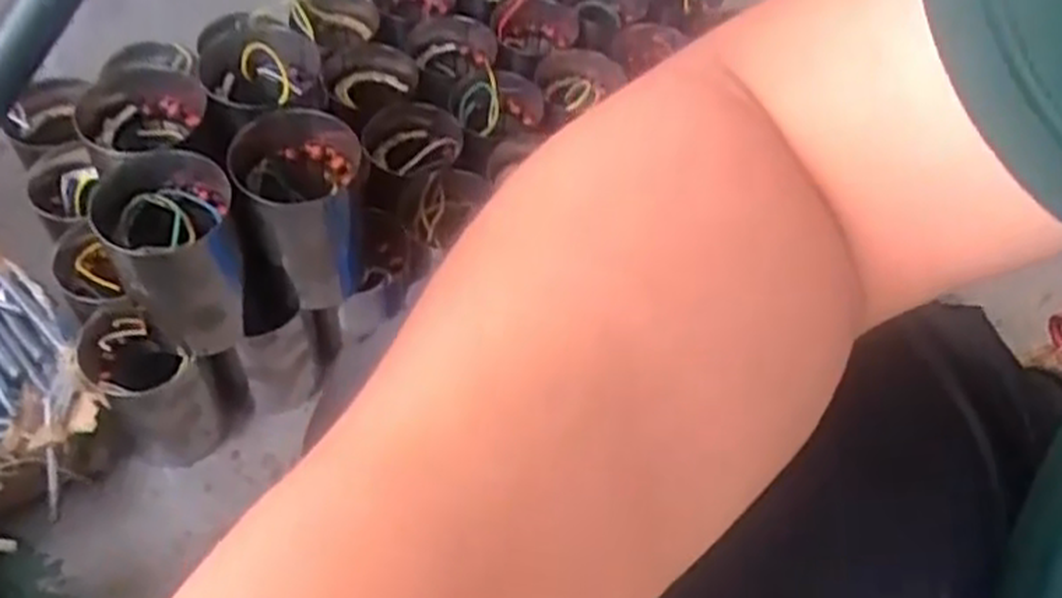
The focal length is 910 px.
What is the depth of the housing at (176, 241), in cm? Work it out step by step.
Opposite edges: (194, 152), (194, 354)
True size ≈ 15.1 cm
Apparent size = 354 - 152 = 202 px
Depth = focal length · true size / apparent size = 910 · 15.1 / 202 = 68.0 cm
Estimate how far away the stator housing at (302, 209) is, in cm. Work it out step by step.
Opposite edges: (266, 112), (351, 295)
True size ≈ 15.6 cm
Apparent size = √((351 - 266)² + (295 - 112)²) = 202 px
Depth = focal length · true size / apparent size = 910 · 15.6 / 202 = 70.3 cm
